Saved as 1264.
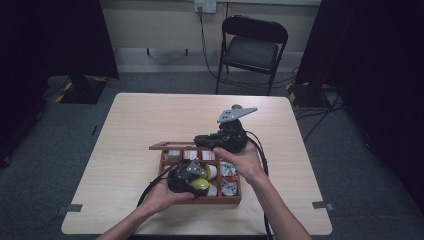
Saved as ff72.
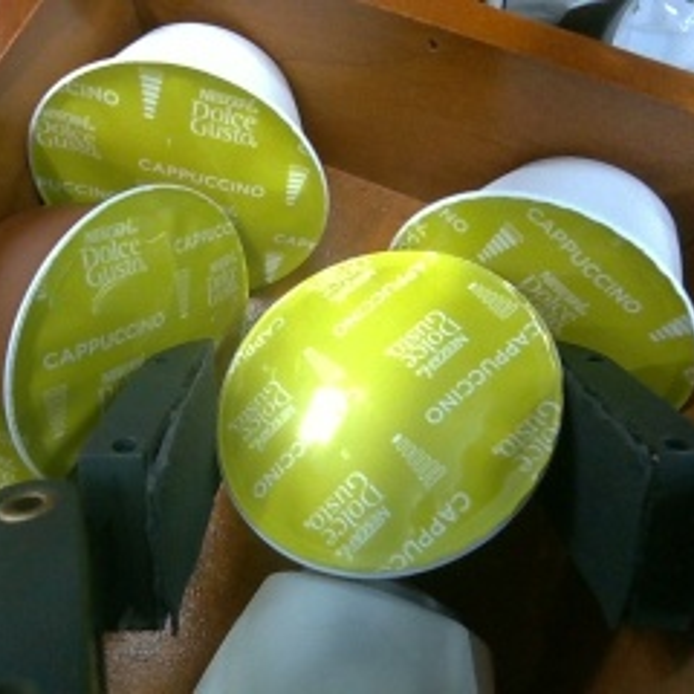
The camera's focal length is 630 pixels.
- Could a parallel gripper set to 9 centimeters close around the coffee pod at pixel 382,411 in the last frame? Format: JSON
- {"answer": true}
